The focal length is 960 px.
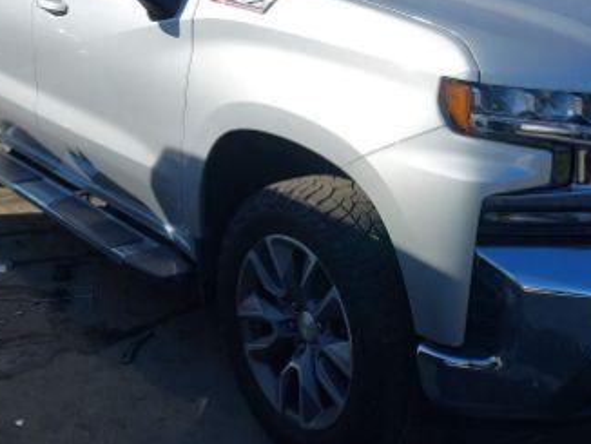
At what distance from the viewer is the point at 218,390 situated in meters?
3.48

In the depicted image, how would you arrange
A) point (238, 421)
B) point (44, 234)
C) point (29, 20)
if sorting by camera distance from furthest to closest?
point (44, 234)
point (29, 20)
point (238, 421)

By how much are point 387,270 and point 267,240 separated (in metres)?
0.51

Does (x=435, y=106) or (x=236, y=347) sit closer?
(x=435, y=106)

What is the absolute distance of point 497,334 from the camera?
89.6 inches

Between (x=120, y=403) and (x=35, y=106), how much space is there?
4.59 ft

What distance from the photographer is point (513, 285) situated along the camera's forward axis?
221 centimetres

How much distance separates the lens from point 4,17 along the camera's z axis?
4.21 metres

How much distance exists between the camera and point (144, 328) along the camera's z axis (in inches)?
156

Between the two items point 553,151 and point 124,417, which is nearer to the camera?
point 553,151

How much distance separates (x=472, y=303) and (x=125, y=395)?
1.60 metres

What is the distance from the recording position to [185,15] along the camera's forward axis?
306 cm

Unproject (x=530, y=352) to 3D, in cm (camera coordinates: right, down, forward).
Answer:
(56, 31, 226)

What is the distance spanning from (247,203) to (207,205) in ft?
0.90

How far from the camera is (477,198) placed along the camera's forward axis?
2208 millimetres

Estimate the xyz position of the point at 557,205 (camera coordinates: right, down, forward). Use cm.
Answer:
(62, -4, 222)

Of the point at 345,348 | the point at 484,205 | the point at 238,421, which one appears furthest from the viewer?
the point at 238,421

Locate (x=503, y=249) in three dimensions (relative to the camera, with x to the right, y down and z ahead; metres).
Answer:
(0.49, 0.06, 2.24)

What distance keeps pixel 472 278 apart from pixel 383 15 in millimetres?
718

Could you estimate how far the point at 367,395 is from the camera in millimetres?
2583

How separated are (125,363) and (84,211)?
649 mm

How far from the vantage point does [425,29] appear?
91.7 inches

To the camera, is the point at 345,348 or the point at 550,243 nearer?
the point at 550,243
